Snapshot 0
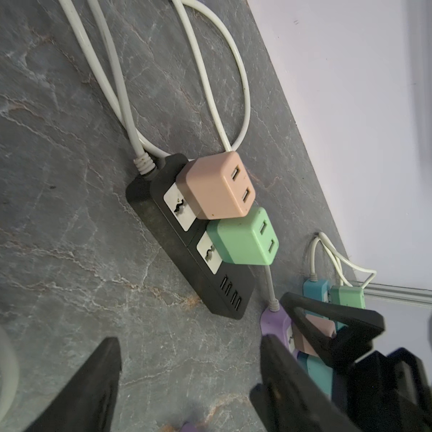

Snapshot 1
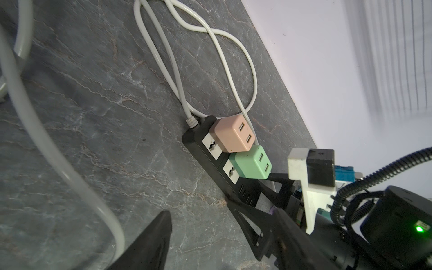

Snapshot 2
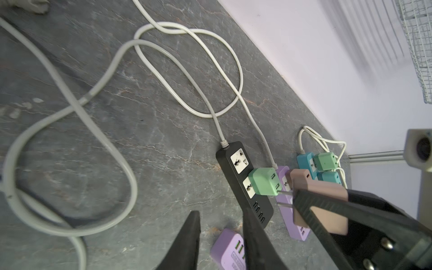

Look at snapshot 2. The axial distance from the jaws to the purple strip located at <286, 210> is eighteen centimetres.
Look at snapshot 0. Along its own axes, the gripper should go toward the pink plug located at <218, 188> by two centimetres to the right and three centimetres up.
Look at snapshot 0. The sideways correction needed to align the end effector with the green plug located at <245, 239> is five centimetres to the right.
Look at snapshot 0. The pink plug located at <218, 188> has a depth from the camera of sixteen centimetres.
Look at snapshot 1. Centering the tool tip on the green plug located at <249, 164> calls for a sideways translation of four centimetres to the right.
